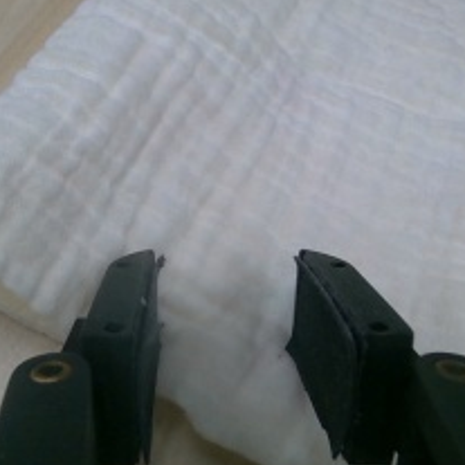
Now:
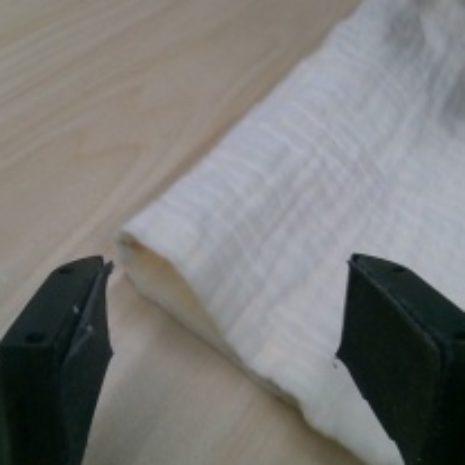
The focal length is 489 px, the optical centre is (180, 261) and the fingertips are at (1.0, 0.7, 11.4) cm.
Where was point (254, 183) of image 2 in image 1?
[91, 100]
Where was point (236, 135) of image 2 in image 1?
[66, 30]
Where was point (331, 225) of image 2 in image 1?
[218, 141]
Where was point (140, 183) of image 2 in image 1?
out of view
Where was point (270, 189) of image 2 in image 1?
[117, 106]
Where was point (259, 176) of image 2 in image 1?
[97, 88]
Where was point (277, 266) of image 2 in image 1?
[141, 217]
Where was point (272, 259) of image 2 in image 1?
[133, 208]
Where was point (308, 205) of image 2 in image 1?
[181, 118]
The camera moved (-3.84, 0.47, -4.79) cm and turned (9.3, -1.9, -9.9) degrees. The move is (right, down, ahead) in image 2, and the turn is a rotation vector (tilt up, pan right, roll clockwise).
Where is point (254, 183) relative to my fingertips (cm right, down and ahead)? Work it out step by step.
Same point in image 1: (91, 100)
Lens distortion: small
With the camera's turn undone = (91, 100) rotated by (-9.3, 1.9, 9.9) degrees = (132, 174)
Parallax in x = 132 − 254 = -122 px
Pixels from centre = 132 − 180 = -48 px
Depth = (focal length × move right − pixels from centre × move ahead) / parallax = (489 × (-3.84) − (-48) × (-4.79)) / (-122) = (-1877.76 − 229.92) / (-122) = -2107.68 / (-122) = 17.3 cm
Right of the camera = (x − centre x) × depth / focal length = (254 − 180) × 17.3 / 489 = 2.6 cm
Down from the camera = (y − centre y) × depth / focal length = (183 − 261) × 17.3 / 489 = -2.8 cm
From the fingertips = (right, down, depth) − fingertips = (2.6, -2.8, 17.3) − (1.0, 0.7, 11.4) = (1.6, -3.5, 5.9) cm
Between the fingers? no
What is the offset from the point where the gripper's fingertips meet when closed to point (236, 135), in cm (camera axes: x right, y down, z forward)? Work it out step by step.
Same point in image 1: (66, 30)
Lens distortion: small
With the camera's turn undone = (66, 30) rotated by (-9.3, 1.9, 9.9) degrees = (121, 108)
Parallax in x = 121 − 236 = -115 px
Pixels from centre = 121 − 180 = -59 px
Depth = (focal length × move right − pixels from centre × move ahead) / parallax = (489 × (-3.84) − (-59) × (-4.79)) / (-115) = (-1877.76 − 282.61) / (-115) = -2160.37 / (-115) = 18.8 cm
Right of the camera = (x − centre x) × depth / focal length = (236 − 180) × 18.8 / 489 = 2.2 cm
Down from the camera = (y − centre y) × depth / focal length = (135 − 261) × 18.8 / 489 = -4.8 cm
From the fingertips = (right, down, depth) − fingertips = (2.2, -4.8, 18.8) − (1.0, 0.7, 11.4) = (1.2, -5.5, 7.4) cm
Between the fingers? no
